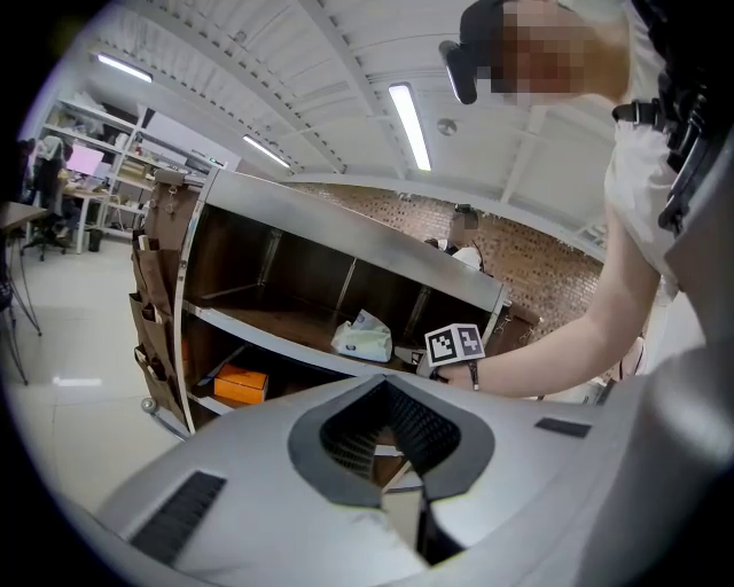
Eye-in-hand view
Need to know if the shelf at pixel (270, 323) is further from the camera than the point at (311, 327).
No
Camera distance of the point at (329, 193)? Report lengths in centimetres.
Estimated at 310.1cm.
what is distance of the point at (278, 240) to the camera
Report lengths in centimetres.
Looks like 66.8cm.
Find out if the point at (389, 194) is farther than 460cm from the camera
No
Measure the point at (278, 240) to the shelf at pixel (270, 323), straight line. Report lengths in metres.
About 0.428m, straight-line.
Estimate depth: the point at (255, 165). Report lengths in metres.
Somewhere near 2.738m.
